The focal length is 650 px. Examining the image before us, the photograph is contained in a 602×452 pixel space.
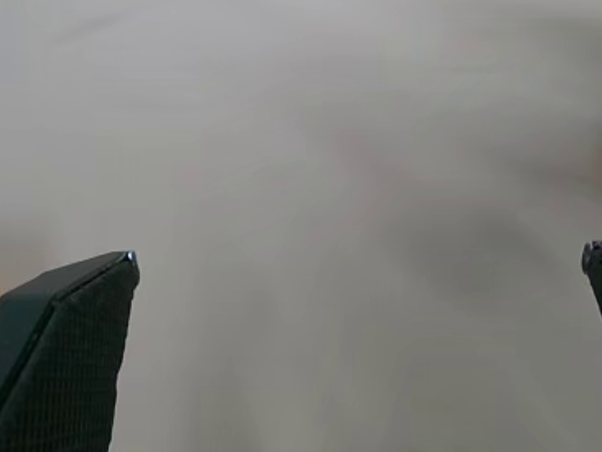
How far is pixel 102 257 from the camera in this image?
97 millimetres

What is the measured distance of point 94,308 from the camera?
0.276 ft

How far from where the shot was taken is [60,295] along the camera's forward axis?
3.01 inches

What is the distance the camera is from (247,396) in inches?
5.86

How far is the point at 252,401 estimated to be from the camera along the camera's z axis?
148 millimetres

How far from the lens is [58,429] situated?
0.070 m

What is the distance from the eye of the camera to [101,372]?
0.085m

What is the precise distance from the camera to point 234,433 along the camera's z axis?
14.1cm
